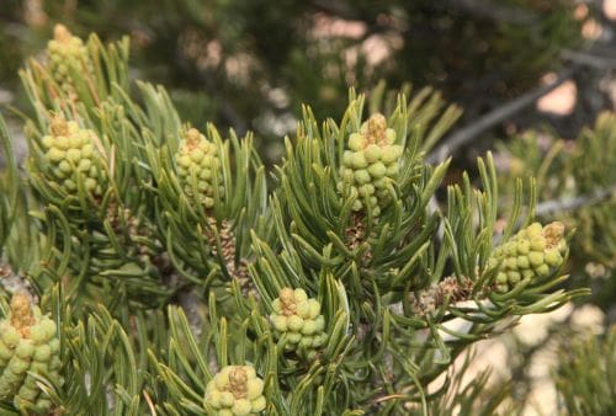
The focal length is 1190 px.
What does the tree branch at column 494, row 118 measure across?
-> 0.8 cm.
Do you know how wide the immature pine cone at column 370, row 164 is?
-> 1.7 cm.
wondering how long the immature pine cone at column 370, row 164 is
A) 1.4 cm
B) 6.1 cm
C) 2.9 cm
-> C)
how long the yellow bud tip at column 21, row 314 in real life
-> 1.3 cm.
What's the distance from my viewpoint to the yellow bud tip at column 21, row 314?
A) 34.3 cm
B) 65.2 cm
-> A)
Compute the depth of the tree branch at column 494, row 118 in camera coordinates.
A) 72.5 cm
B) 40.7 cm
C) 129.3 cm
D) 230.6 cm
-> A)
